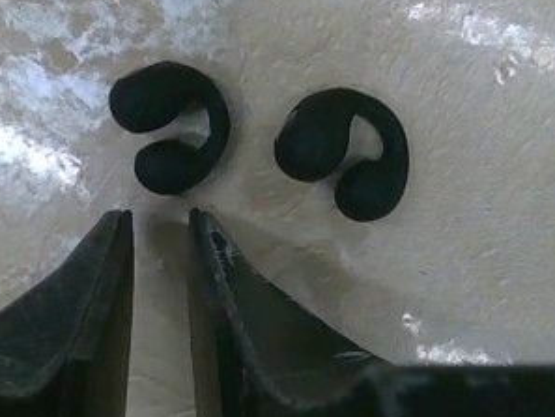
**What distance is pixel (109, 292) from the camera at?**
9.8 cm.

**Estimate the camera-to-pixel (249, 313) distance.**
9.3 cm.

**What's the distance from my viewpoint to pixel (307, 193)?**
15.6 cm.

